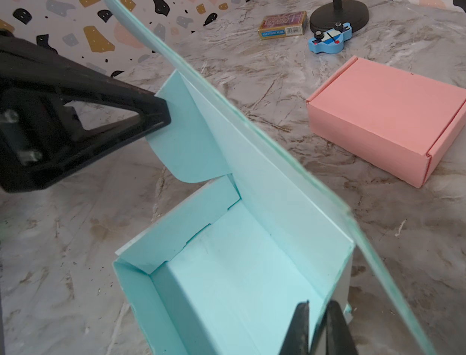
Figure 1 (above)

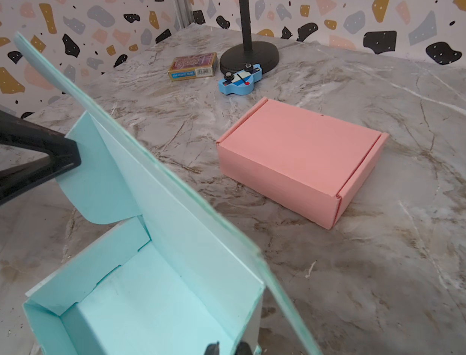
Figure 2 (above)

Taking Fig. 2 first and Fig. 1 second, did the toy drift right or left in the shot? Right.
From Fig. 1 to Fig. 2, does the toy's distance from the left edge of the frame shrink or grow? Shrink.
